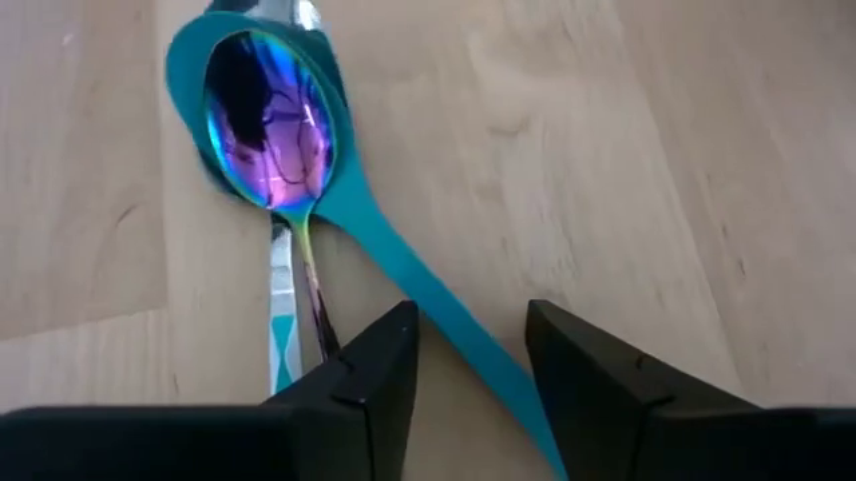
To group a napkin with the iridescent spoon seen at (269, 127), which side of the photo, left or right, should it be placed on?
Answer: Left.
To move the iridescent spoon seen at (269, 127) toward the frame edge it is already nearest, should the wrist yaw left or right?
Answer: Right.
